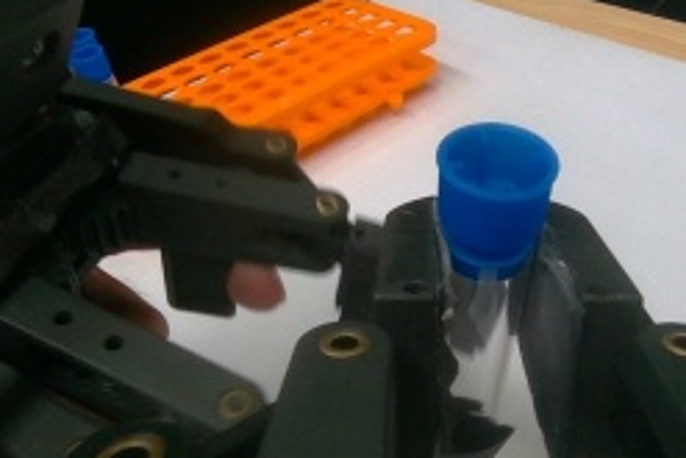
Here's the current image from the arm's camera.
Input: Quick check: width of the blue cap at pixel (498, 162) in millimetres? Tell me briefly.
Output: 13 millimetres wide.
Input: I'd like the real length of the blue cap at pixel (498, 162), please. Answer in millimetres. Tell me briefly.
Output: Around 20 millimetres, longest side.
